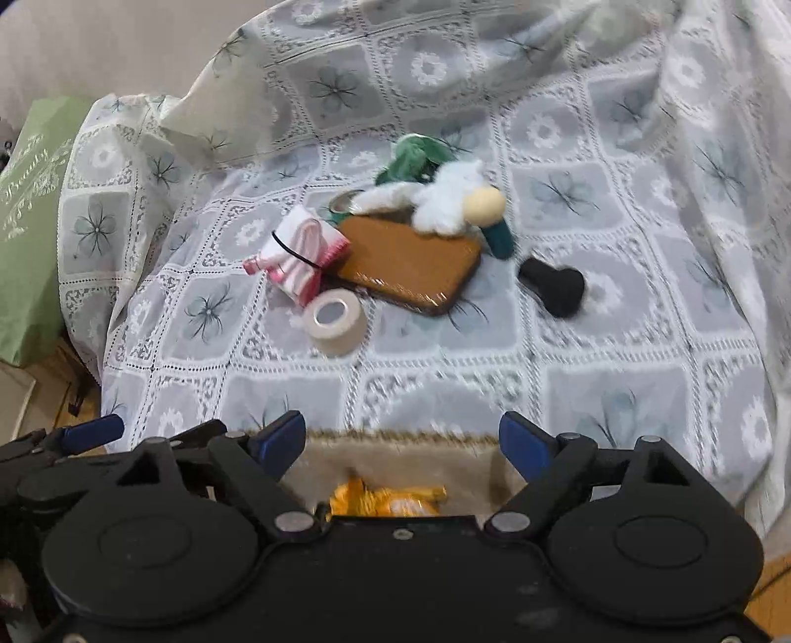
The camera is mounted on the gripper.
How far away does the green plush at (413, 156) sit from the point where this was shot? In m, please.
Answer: 0.350 m.
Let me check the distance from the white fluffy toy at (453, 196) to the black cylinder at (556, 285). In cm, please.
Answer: 12.4 cm.
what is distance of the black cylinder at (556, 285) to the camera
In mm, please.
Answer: 248 mm.
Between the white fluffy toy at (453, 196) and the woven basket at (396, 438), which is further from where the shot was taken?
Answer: The white fluffy toy.
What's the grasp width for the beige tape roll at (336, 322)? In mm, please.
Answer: 46 mm.
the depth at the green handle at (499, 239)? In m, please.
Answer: 0.294 m.
